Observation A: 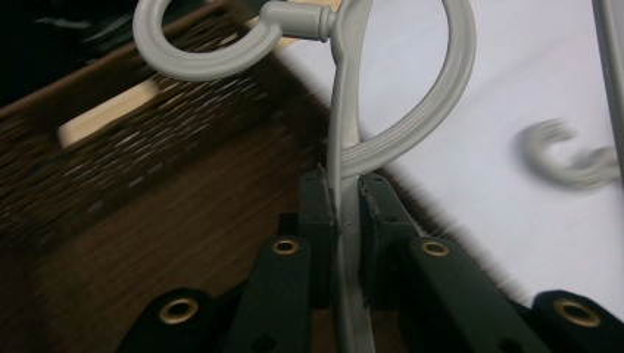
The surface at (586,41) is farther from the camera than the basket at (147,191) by 0.05 meters.
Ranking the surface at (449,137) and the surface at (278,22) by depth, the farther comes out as the surface at (449,137).
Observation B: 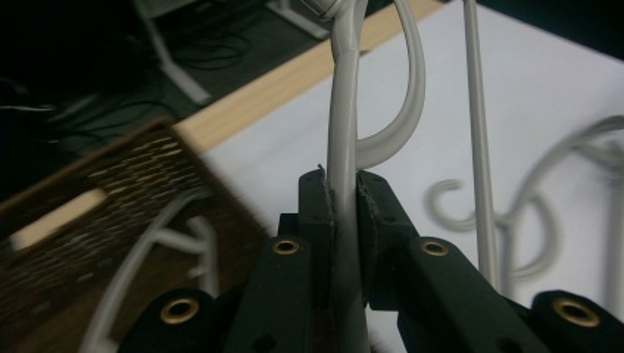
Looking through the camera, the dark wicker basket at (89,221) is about 0.30 meters away.
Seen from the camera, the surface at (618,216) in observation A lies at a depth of 0.27 meters.
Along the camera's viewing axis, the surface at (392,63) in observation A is 0.37 meters out.
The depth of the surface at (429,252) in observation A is 0.07 meters.
